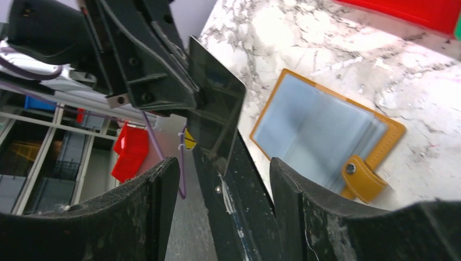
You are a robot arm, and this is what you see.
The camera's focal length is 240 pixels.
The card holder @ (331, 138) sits 9 inches from the camera.
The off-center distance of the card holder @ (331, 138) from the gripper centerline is 4 inches to the right.
